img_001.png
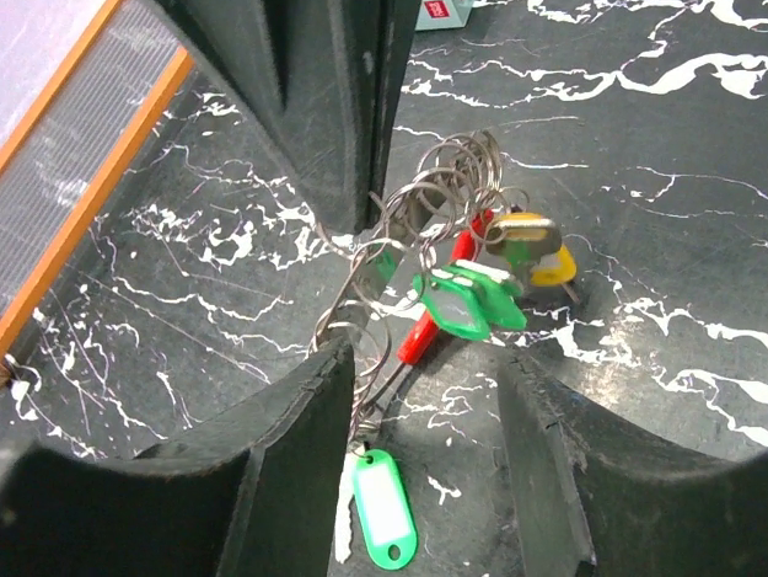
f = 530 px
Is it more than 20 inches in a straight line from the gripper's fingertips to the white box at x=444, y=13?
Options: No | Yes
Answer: No
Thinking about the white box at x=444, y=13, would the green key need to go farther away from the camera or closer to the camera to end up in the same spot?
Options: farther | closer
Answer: farther
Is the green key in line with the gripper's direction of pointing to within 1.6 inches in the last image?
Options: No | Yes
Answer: Yes
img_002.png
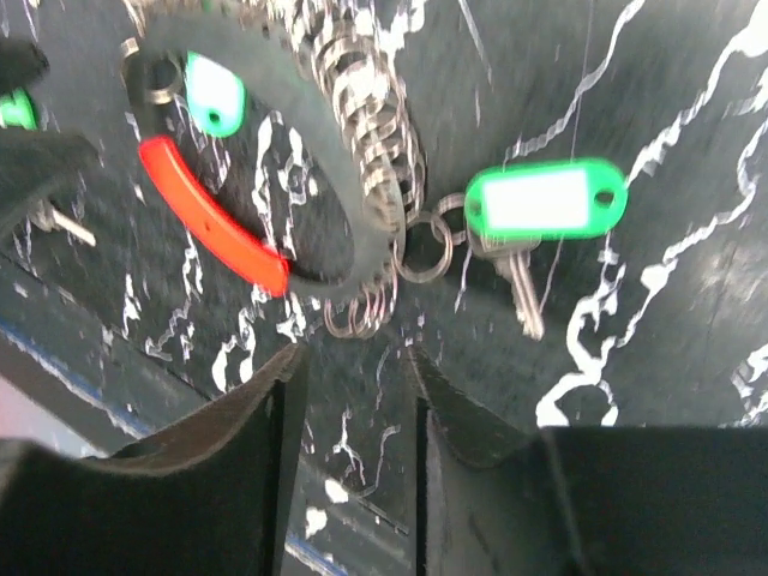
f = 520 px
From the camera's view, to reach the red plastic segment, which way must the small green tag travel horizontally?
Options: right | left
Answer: left
